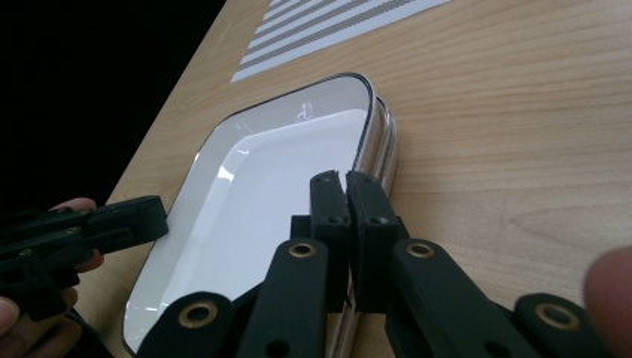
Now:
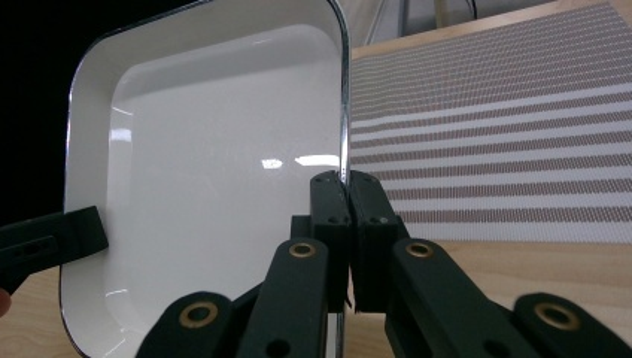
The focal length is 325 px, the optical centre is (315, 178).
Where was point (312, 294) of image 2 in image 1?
on the gripper
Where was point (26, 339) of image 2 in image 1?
[140, 188]
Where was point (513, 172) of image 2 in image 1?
out of view
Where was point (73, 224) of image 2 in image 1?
moved
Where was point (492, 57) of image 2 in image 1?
out of view
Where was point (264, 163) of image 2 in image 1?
out of view
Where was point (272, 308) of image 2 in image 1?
on the gripper
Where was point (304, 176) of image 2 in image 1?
out of view
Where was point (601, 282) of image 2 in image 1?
out of view
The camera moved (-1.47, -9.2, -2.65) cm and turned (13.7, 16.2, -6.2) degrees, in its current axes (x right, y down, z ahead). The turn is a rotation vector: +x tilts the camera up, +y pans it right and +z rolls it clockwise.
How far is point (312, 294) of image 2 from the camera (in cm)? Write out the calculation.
Same point in image 1: it moves with the camera, so can't triangulate
Depth ~ 5.5 cm
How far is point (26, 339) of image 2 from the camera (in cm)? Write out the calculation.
Same point in image 1: (140, 188)
Lens distortion: small
With the camera's turn undone = (140, 188) rotated by (-13.7, -16.2, 6.2) degrees = (-19, 250)
Parallax in y = 250 - 339 = -89 px
Pixels from centre = 250 - 178 = 72 px
Depth = (focal length * move down - pixels from centre * move ahead) / parallax = (325 * (-9.2) - 72 * (-2.65)) / (-89) = (-2990 - (-190.8)) / (-89) = -2799.2 / (-89) = 31.5 cm
